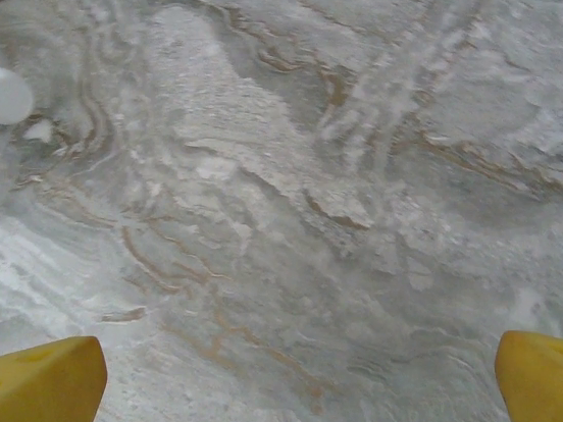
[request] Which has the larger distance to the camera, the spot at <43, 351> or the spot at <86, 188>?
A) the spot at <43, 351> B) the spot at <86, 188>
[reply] B
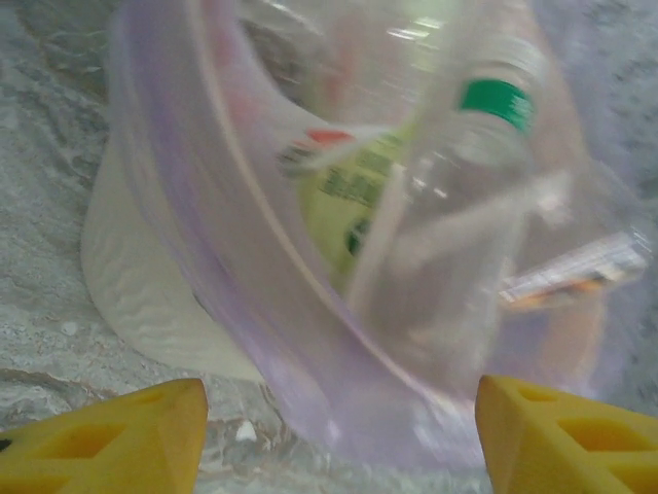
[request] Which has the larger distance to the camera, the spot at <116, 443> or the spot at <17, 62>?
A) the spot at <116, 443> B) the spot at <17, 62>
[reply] B
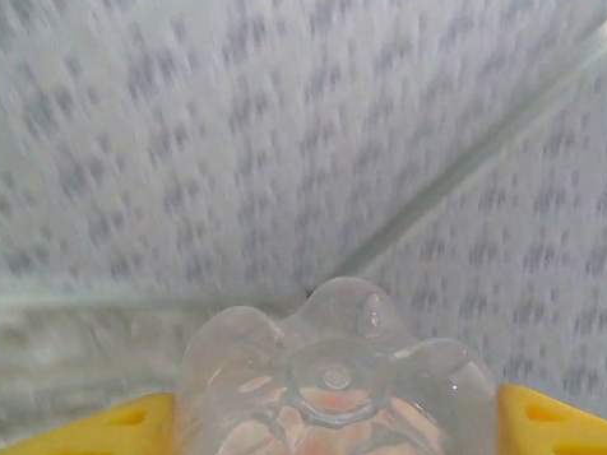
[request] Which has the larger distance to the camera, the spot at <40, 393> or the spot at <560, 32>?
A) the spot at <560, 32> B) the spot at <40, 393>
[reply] A
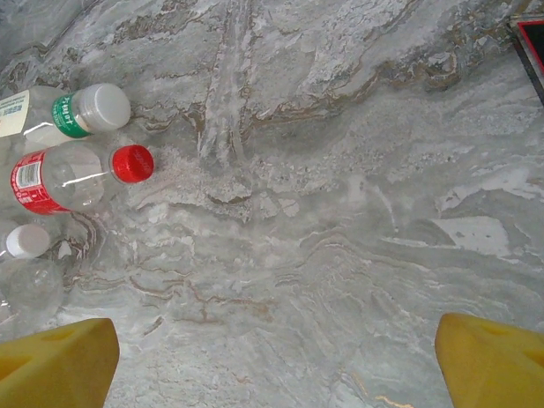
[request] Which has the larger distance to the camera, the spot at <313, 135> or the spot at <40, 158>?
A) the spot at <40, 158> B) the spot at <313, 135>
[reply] A
